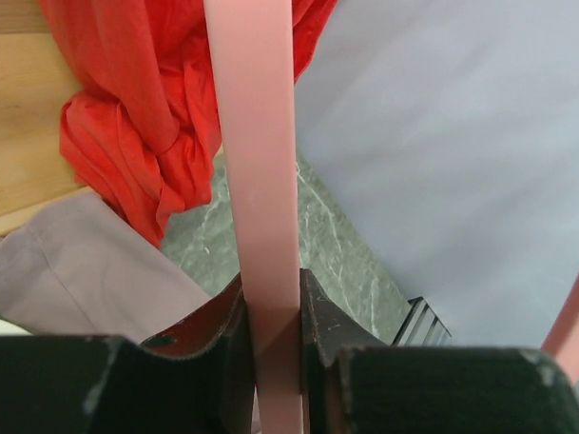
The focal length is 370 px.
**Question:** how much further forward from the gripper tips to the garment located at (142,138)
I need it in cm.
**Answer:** 18.4 centimeters ahead.

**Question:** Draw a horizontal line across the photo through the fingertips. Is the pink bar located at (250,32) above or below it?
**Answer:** In the photo, the pink bar located at (250,32) is above the fingertips.

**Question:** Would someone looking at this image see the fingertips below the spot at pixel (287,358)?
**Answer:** No.

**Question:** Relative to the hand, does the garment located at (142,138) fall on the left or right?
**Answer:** For the garment located at (142,138), it's left.

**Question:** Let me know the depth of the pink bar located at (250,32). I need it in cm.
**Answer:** That's 7.0 centimeters.

